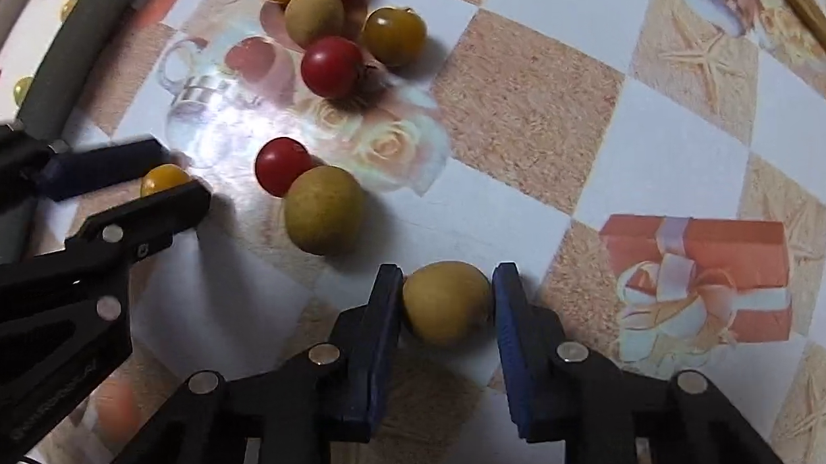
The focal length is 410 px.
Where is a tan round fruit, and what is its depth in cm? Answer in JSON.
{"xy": [446, 295], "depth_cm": 10.8}
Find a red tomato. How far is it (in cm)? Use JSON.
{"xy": [332, 63], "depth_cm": 12.9}
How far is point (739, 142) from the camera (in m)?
0.139
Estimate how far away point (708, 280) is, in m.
0.125
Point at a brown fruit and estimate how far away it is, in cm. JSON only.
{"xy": [314, 16], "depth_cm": 13.4}
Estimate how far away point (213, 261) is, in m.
0.131
